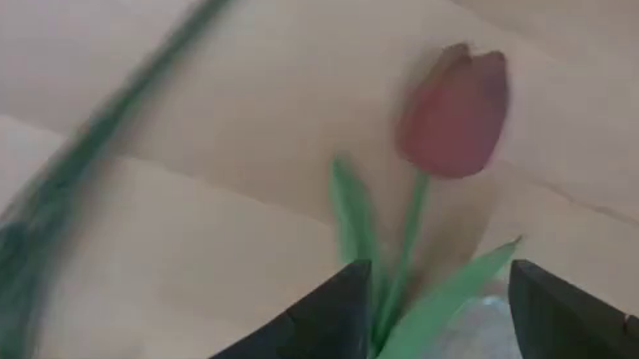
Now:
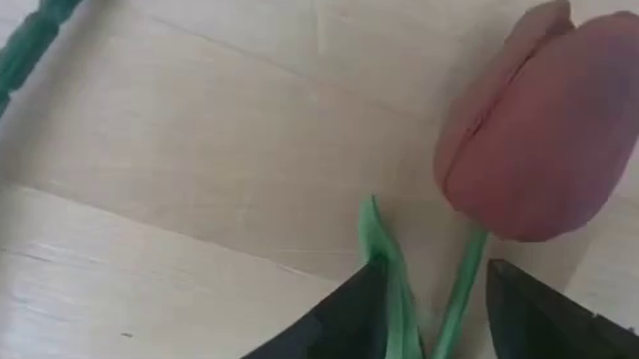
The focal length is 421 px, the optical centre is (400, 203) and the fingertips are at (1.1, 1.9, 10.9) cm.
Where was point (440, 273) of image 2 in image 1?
[395, 199]
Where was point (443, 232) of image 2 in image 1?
[395, 170]
